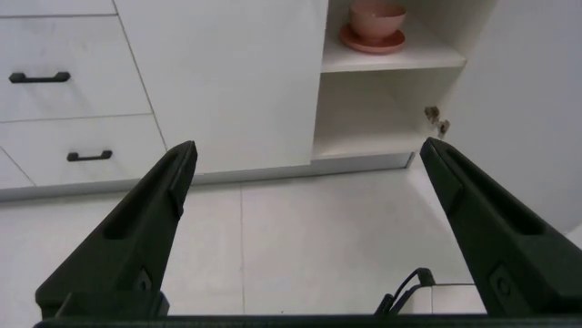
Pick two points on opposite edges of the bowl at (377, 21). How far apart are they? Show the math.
Physical size ≈ 12.7 cm
Edges: (350, 21), (403, 21)
Apparent size = 403 - 350 = 53 px
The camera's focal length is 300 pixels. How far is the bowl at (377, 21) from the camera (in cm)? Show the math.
Distance = focal length · physical size / apparent size = 300 · 12.7 / 53 = 71.9 cm
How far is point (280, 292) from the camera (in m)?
0.717
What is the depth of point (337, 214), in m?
0.869
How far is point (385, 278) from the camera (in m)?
0.750
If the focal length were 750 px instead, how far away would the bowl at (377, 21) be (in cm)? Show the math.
Distance = focal length · physical size / apparent size = 750 · 12.7 / 53 = 179.7 cm
